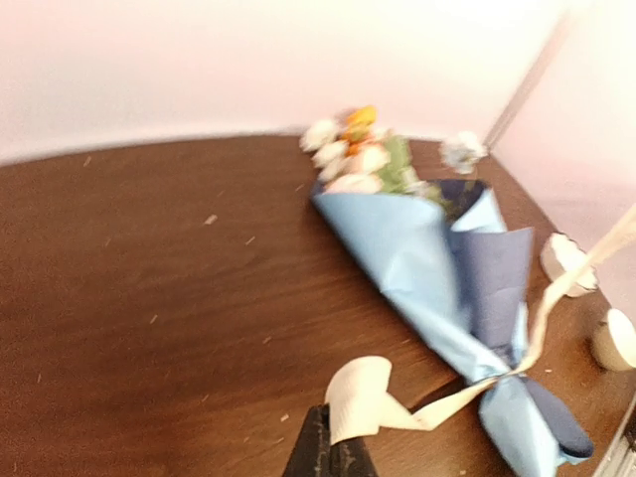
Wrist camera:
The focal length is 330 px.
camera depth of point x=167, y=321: 28.9 centimeters.
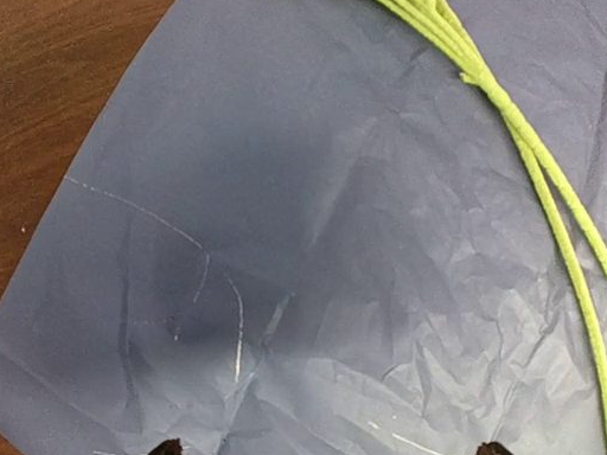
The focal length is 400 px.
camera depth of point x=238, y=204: 18.7 centimeters.
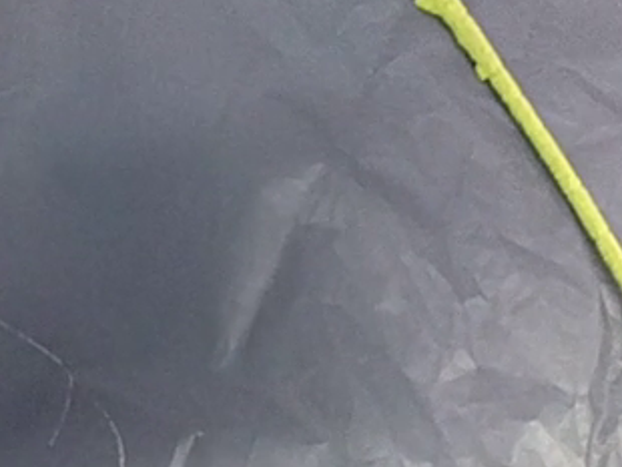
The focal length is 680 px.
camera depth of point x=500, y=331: 22.4 centimeters.
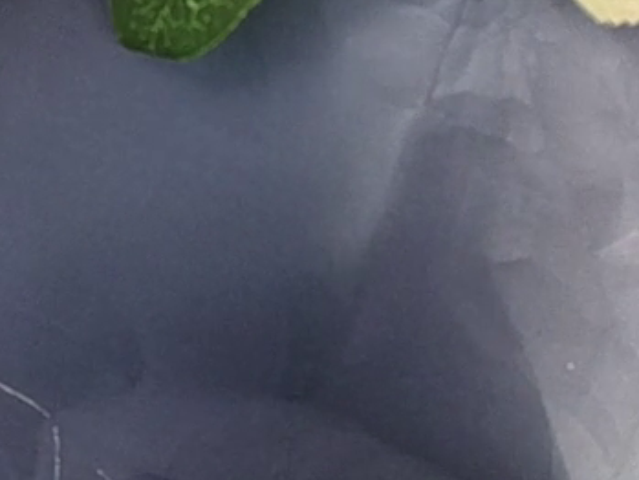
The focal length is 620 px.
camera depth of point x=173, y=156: 9.9 centimeters.
